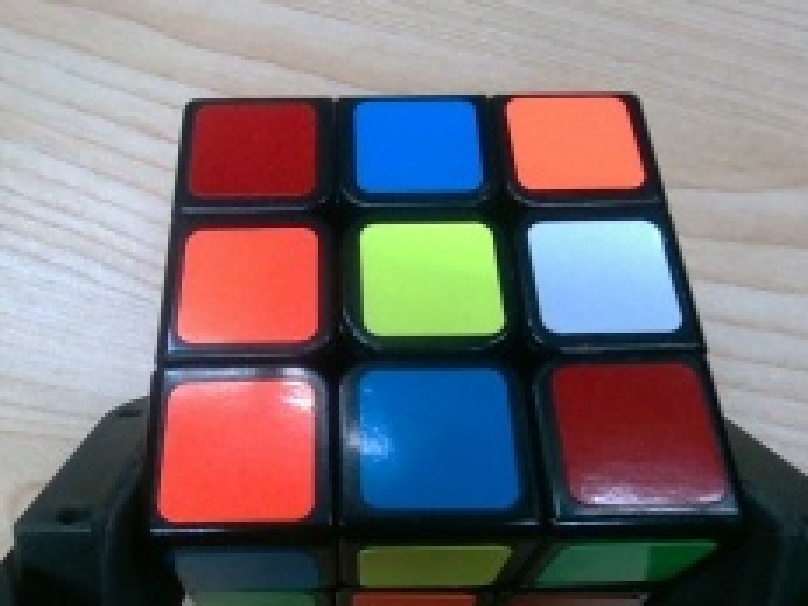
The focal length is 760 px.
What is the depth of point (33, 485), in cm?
13.2
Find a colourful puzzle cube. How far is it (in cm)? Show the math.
Location: (442, 467)
Endpoints: (159, 371), (708, 371)
Size in pixels = 708 − 159 = 549 px
Actual size ≈ 5.0 cm
Depth = focal length × actual size ÷ size in pixels = 760 × 5.0 ÷ 549 = 6.9 cm
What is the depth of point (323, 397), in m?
0.07
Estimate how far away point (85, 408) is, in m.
0.14
